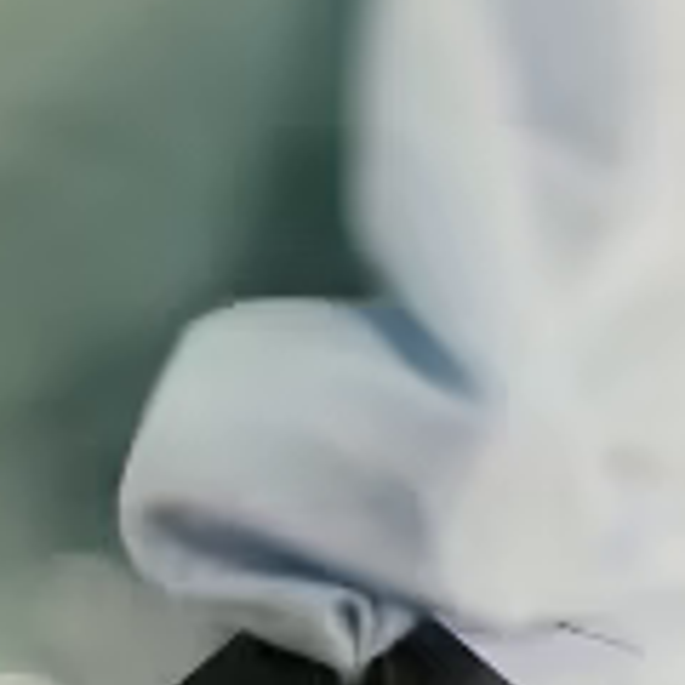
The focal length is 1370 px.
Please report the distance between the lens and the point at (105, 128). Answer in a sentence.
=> The point at (105, 128) is at a depth of 168 mm.
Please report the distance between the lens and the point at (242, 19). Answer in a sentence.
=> The point at (242, 19) is at a depth of 172 mm.
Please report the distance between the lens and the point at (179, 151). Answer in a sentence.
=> The point at (179, 151) is at a depth of 175 mm.
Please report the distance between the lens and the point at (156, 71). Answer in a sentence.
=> The point at (156, 71) is at a depth of 169 mm.
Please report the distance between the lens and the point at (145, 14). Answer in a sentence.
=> The point at (145, 14) is at a depth of 164 mm.
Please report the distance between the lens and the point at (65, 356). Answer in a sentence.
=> The point at (65, 356) is at a depth of 178 mm.
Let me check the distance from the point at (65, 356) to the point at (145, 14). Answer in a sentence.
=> The estimated distance from the point at (145, 14) to the point at (65, 356) is 45 mm.
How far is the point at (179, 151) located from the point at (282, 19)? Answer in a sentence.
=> The real-world distance between the point at (179, 151) and the point at (282, 19) is approximately 21 mm.
